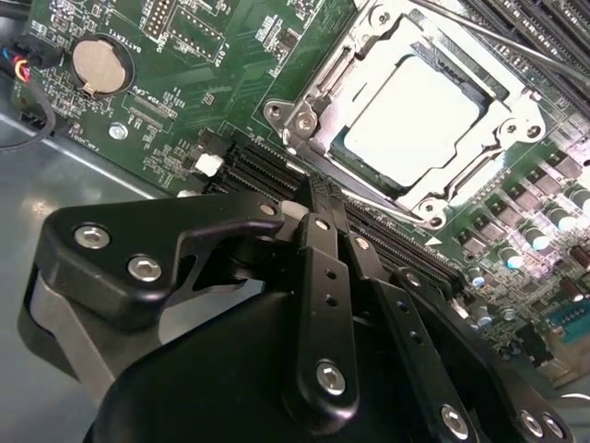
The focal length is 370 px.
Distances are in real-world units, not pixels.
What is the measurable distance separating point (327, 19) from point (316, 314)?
0.359ft

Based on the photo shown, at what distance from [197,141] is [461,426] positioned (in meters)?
0.140

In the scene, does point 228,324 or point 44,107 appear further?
point 44,107

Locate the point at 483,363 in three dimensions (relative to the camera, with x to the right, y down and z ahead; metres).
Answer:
(0.047, 0.036, 0.090)

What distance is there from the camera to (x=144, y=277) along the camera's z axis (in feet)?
0.223

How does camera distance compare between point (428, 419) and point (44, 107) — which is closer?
point (428, 419)

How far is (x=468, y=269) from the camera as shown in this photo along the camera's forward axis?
19.5 cm

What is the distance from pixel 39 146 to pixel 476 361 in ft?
0.586

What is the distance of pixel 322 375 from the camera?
6.2 centimetres

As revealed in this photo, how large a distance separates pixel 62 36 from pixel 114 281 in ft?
0.412

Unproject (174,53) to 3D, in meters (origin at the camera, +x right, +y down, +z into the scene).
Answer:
(-0.046, -0.065, 0.142)

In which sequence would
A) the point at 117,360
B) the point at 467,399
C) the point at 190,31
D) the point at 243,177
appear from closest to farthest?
the point at 117,360, the point at 467,399, the point at 190,31, the point at 243,177

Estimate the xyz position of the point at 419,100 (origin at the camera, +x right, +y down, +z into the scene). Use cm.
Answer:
(4.9, -4.6, 14.0)

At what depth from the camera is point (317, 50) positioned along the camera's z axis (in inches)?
5.47

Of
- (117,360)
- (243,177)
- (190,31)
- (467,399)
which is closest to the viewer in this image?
(117,360)

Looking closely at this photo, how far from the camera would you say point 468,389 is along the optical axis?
0.090 m

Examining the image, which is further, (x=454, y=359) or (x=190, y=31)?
(x=190, y=31)

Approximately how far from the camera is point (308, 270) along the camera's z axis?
0.089m

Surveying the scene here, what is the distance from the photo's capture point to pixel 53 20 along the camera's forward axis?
137 mm

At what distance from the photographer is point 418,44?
0.133 m

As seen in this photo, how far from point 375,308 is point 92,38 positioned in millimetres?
142

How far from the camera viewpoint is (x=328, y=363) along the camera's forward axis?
0.065m

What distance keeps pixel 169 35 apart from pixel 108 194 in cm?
7.1
